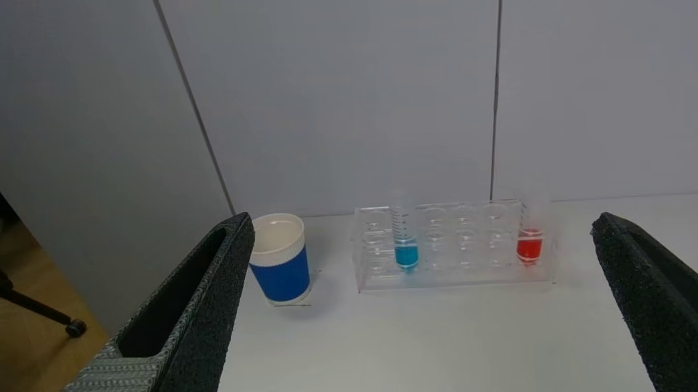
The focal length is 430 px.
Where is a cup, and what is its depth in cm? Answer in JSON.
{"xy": [278, 256], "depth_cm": 48.5}
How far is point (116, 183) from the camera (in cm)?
73.7
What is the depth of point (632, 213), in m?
0.606
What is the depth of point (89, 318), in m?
1.751
